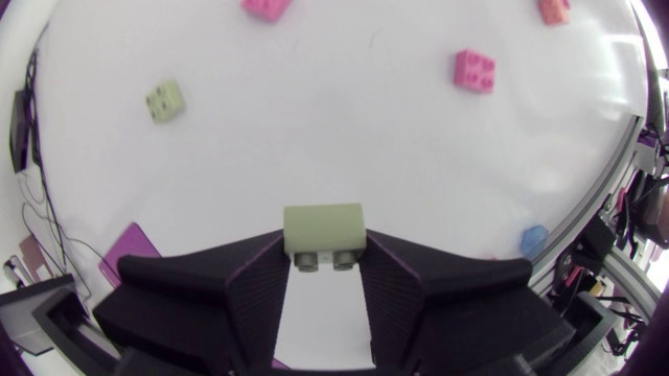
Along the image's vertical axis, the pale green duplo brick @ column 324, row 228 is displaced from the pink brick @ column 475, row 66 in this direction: down.
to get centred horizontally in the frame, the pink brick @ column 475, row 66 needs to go left.
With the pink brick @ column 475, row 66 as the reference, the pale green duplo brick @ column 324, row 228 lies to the left in the picture.
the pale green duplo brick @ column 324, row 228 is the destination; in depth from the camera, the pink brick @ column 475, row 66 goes closer
